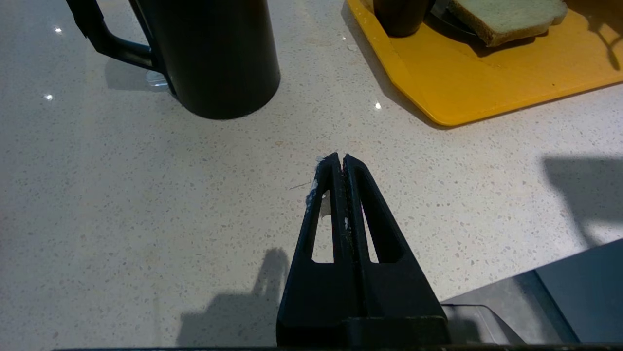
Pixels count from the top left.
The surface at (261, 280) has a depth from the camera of 29.0 cm.
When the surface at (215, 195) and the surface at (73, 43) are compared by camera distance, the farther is the surface at (73, 43).
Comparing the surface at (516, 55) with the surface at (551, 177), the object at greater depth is the surface at (516, 55).
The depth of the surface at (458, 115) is 37.9 cm.
